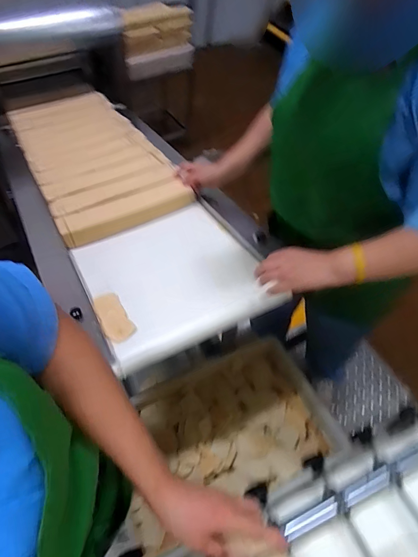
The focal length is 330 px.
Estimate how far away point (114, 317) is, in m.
0.68
